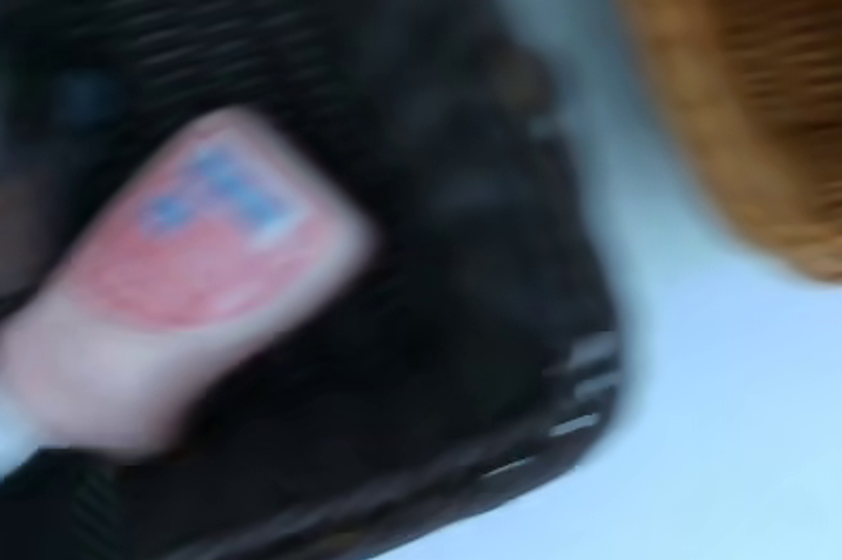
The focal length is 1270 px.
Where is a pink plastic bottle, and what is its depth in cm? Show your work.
Location: (225, 246)
Endpoints: (67, 259), (201, 393)
Apparent size = √((201 - 67)² + (393 - 259)²) = 190 px
True size ≈ 4.4 cm
Distance = focal length · true size / apparent size = 1270 · 4.4 / 190 = 29.4 cm
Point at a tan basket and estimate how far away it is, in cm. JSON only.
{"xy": [780, 116], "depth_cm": 35.7}
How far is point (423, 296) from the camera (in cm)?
34.4
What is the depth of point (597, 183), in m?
0.36
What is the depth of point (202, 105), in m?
0.35
